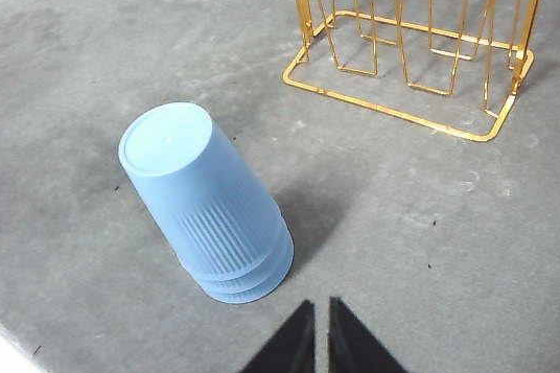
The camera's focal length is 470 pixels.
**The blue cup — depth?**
11.7 inches.

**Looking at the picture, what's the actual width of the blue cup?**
2.7 inches.

